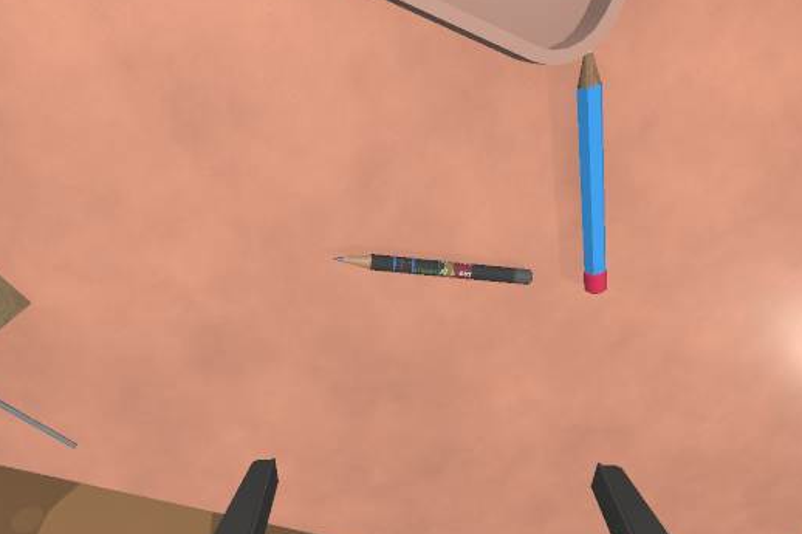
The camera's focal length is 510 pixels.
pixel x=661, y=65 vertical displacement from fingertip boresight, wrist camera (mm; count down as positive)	-80
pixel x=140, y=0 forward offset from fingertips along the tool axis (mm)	130
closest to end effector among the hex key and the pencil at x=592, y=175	pencil
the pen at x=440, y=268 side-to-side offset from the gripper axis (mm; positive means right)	+11
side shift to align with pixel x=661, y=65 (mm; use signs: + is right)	+99
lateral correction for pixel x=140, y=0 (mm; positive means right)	-105
